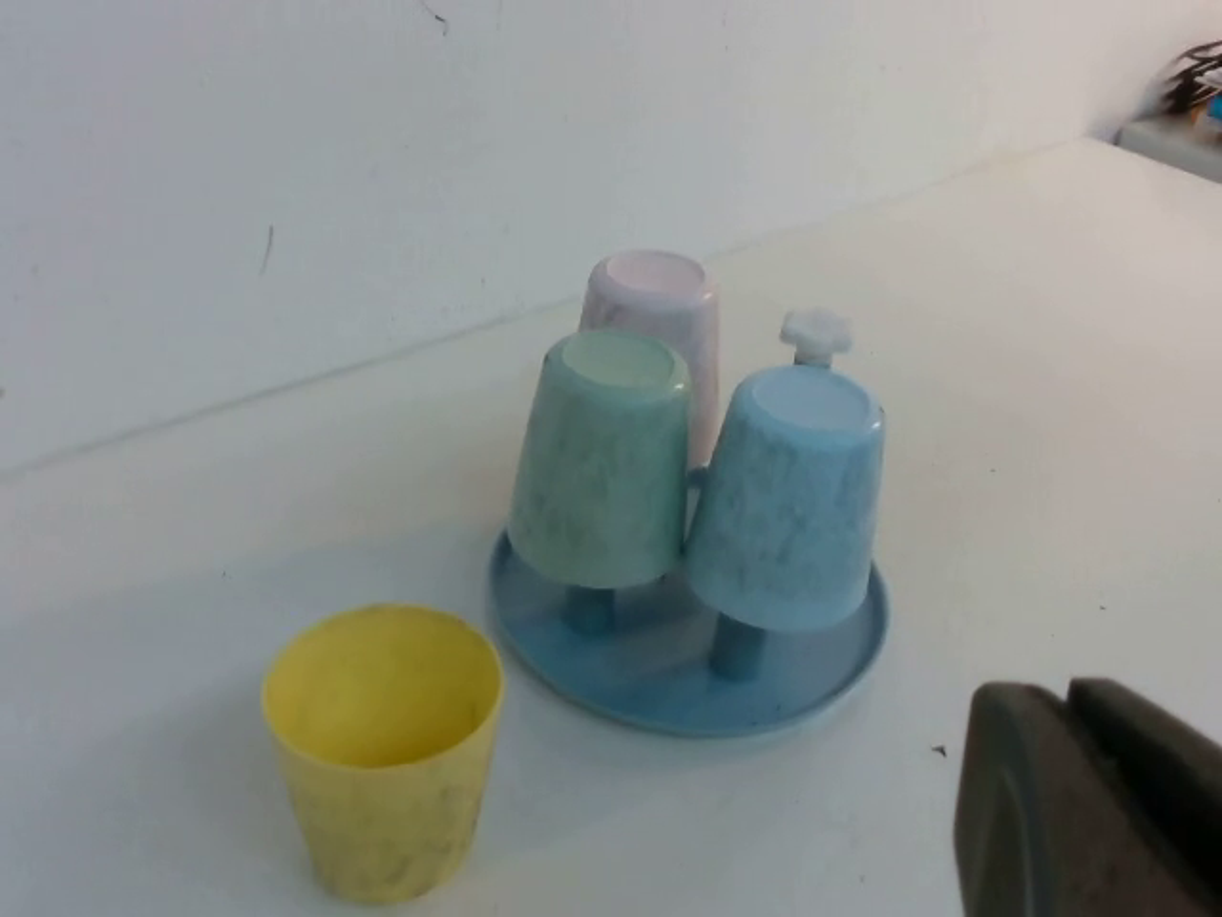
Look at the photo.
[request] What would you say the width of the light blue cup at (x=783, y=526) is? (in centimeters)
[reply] approx. 6.6 cm
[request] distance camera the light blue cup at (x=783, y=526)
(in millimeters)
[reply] approx. 429 mm
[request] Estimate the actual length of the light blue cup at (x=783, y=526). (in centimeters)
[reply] approx. 10.3 cm
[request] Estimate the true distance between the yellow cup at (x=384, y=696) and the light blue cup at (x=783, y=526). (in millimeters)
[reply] approx. 159 mm
